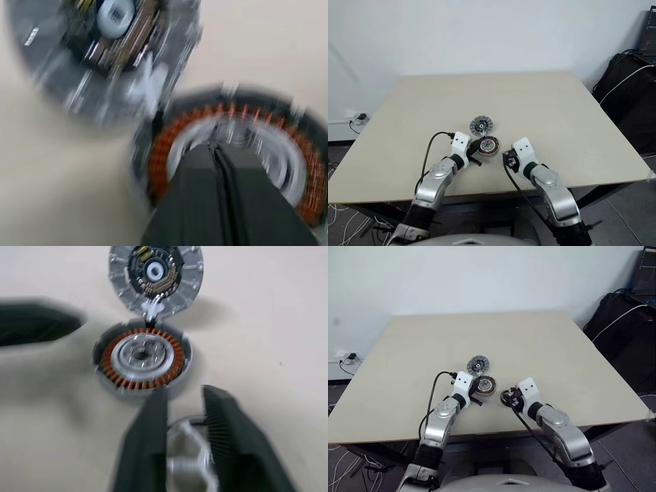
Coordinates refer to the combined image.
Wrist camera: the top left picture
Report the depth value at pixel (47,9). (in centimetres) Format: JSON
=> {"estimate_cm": 13.4}
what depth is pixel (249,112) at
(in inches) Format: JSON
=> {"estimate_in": 7.0}
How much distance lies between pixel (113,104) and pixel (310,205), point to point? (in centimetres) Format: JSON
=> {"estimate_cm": 9.1}
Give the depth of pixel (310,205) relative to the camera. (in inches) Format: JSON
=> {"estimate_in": 5.6}
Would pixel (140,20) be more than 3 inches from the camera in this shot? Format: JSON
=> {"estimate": true}
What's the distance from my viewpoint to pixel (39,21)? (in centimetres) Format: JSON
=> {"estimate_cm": 13.3}
